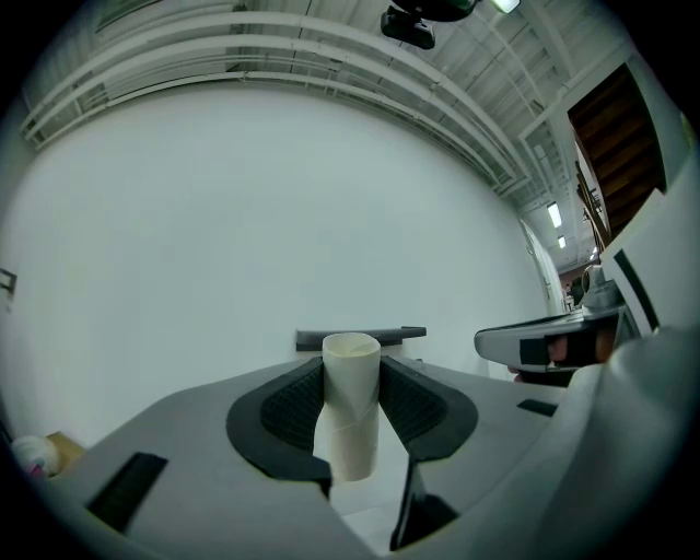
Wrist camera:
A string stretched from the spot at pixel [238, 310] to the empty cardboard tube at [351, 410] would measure 33.7 centimetres.
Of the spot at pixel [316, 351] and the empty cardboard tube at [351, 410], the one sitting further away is the spot at pixel [316, 351].
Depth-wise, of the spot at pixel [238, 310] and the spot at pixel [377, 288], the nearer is the spot at pixel [238, 310].
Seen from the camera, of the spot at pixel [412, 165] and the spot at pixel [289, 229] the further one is the spot at pixel [412, 165].
